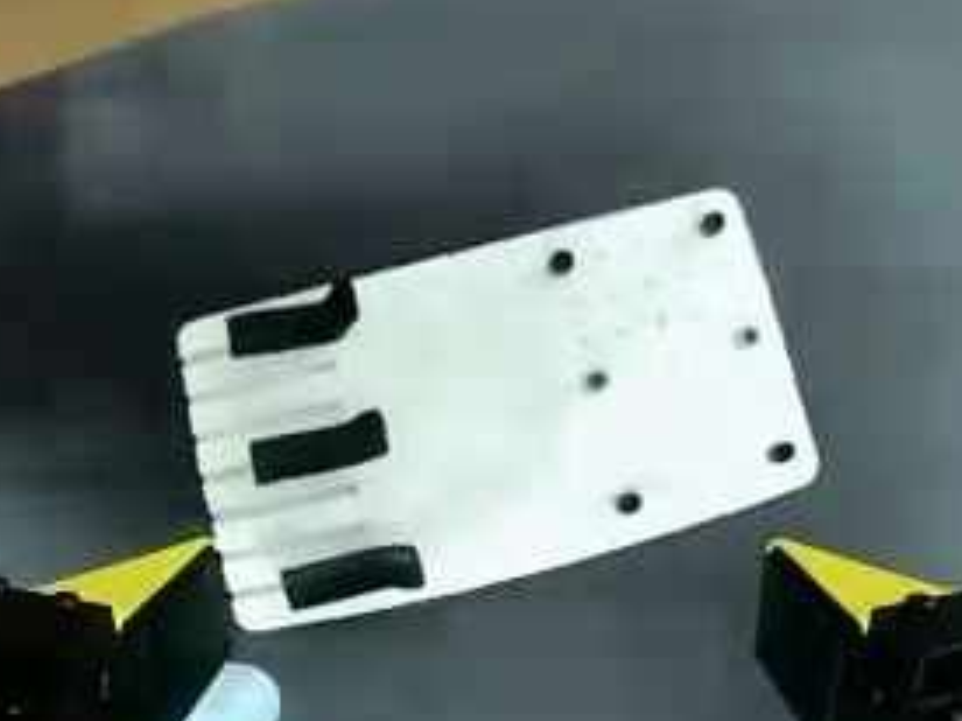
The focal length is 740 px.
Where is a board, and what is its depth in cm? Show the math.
Location: (564, 372)
Edge pixels: (457, 254), (536, 573)
Size in pixels = √((536 - 457)² + (573 - 254)²) = 329 px
True size ≈ 15.9 cm
Depth = focal length · true size / size in pixels = 740 · 15.9 / 329 = 35.8 cm
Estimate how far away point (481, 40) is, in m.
0.401
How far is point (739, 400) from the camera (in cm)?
35.1
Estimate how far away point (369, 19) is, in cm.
40.4
